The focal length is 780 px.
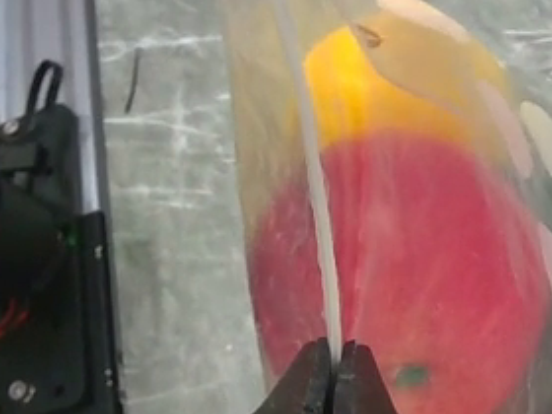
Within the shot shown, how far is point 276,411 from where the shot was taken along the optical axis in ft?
0.345

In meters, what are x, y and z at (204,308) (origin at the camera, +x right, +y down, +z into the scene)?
(-0.038, 0.056, 0.425)

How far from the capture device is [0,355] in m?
0.449

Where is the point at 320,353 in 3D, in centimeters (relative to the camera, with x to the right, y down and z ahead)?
(0.8, 2.6, 13.5)

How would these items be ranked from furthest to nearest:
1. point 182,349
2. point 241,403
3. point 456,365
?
point 182,349
point 241,403
point 456,365

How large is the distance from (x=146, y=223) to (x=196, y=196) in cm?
3.4

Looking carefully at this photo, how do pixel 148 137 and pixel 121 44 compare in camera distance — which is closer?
pixel 148 137

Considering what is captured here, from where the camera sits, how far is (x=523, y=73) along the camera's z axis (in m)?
0.413

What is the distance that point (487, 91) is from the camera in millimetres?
224

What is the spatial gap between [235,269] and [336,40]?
0.234m

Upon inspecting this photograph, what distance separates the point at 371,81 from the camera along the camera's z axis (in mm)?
203

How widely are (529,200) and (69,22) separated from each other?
426mm

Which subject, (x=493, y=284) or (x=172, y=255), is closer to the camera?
(x=493, y=284)

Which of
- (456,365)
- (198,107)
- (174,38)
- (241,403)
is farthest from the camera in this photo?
(174,38)

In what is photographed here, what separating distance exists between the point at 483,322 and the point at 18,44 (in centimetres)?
46.8

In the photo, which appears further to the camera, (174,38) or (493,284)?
(174,38)

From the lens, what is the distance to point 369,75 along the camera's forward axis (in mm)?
204

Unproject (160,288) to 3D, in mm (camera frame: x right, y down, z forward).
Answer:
(-64, 46, 442)

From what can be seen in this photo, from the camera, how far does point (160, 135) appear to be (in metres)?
0.489

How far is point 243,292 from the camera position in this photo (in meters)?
0.420

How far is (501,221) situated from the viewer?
7.56 inches

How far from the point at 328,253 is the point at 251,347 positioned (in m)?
0.244

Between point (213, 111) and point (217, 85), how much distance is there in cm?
1.8
